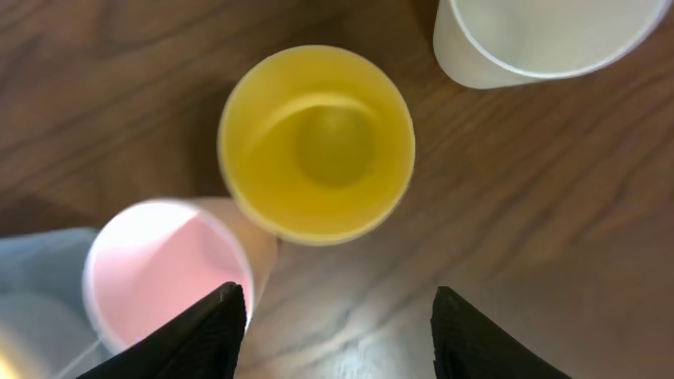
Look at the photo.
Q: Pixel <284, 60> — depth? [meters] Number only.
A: 0.142
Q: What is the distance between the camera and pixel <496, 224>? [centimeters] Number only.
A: 21.2
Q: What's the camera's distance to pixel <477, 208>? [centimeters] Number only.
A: 21.2
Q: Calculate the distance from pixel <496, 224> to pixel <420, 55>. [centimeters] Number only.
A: 11.4
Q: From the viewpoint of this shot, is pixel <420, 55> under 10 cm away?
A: nope
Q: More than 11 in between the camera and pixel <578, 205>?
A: nope
